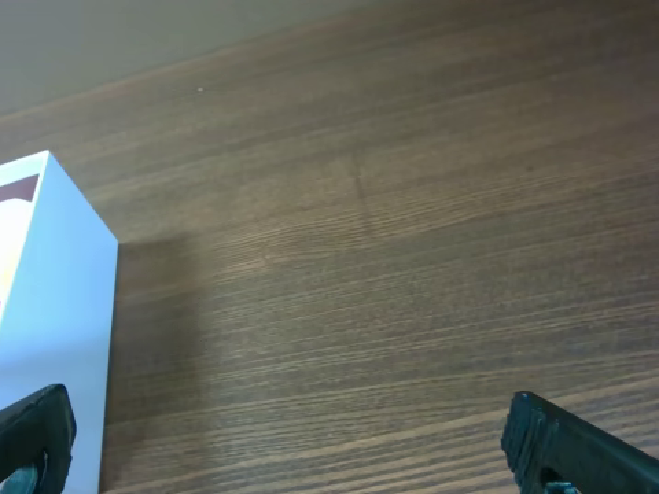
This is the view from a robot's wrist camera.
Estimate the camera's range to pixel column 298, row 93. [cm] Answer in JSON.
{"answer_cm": 44.3}
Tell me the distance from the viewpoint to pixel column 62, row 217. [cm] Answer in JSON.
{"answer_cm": 26.1}
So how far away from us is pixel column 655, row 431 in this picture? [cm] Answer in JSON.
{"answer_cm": 20.0}
